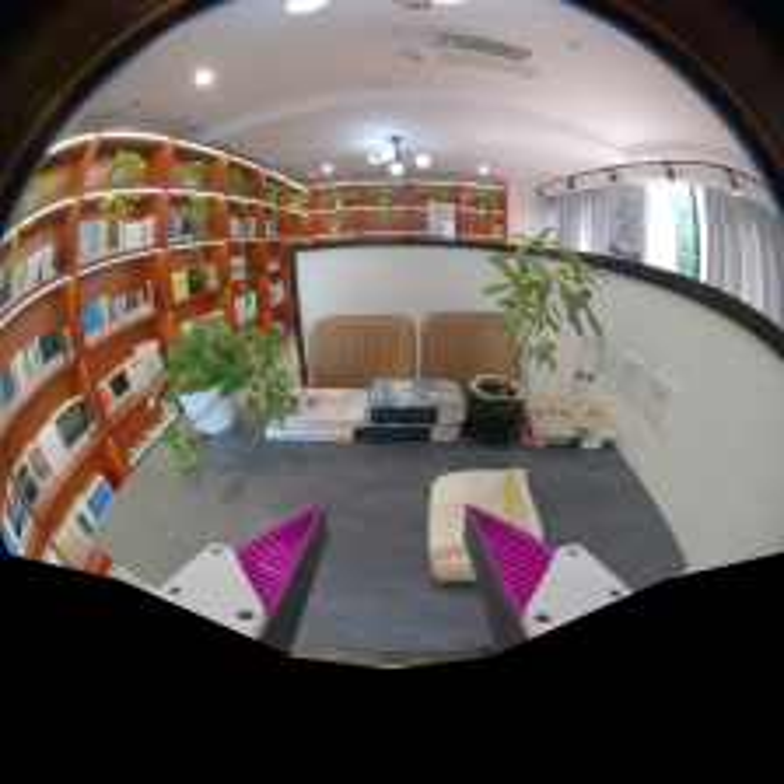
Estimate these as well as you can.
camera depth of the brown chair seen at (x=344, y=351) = 116.0 cm
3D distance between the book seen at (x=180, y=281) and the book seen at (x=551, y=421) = 241.8 cm
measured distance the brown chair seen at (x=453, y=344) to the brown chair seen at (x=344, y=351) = 42.3 cm
